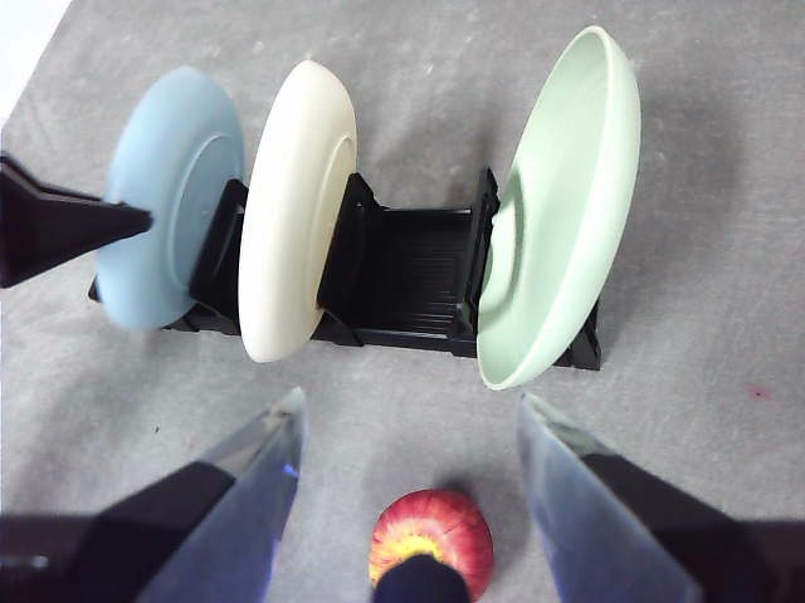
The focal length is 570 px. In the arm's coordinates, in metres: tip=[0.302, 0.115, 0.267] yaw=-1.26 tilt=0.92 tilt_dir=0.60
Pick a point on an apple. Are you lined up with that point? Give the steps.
Apple: at (432, 534)
Spot straight below the gripper: (557, 531)
Offset right in the picture: about -0.061 m
Offset up in the picture: about -0.006 m
Picture right, in the arm's axes = (cos(yaw), sin(yaw)) = (cos(-1.26), sin(-1.26)) = (0.306, -0.952)
Picture up, in the arm's axes = (-sin(yaw), cos(yaw)) = (0.952, 0.306)
Move = offset right * picture right + offset up * picture up = -0.061 * (0.306, -0.952) + (-0.006) * (0.952, 0.306) = (-0.024, 0.056) m
Goal = tip + move = (0.302, 0.115) + (-0.024, 0.056) = (0.278, 0.171) m
Length of the move = sqrt((-0.024)^2 + 0.056^2) = 0.061 m
Lined up (within 0.02 m)? 0.061 >= 0.02, so no
